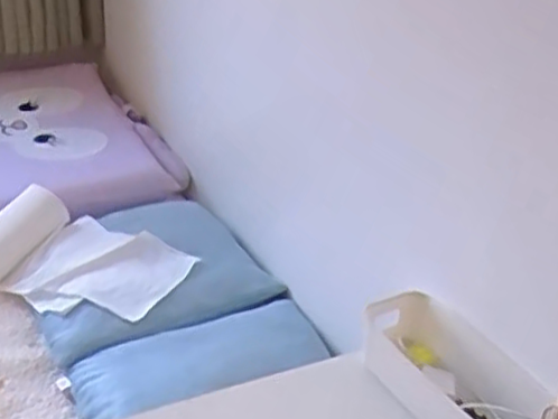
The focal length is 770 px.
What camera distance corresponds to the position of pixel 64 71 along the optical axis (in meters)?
2.093

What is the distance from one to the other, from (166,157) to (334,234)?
704mm

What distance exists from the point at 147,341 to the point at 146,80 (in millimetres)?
1086

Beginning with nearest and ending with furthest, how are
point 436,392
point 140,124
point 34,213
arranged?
point 436,392
point 34,213
point 140,124

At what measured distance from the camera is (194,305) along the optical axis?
50.22 inches

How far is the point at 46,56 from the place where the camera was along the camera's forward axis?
2178 mm

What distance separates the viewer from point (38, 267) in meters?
1.332

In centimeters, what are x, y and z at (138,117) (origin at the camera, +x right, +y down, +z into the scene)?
(-35.5, -23.3, 195.0)

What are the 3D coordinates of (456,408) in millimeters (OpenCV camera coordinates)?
(179, 201, 769)

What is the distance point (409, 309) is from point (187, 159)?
2.991 feet

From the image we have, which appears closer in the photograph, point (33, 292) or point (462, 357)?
point (462, 357)

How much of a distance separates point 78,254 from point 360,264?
54.0 centimetres

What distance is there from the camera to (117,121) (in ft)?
6.284

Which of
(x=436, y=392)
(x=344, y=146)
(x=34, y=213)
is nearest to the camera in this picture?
(x=436, y=392)

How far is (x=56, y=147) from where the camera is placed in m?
1.736

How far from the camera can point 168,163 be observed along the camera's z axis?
1757 millimetres

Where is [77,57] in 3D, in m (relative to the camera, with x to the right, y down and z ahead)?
(-0.572, -0.430, 2.202)

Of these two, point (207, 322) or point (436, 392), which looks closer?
point (436, 392)

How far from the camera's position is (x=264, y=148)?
1.354 meters

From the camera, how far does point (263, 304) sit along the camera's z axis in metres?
1.298

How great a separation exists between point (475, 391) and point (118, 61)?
1.622 metres

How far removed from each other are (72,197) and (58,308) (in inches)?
16.19
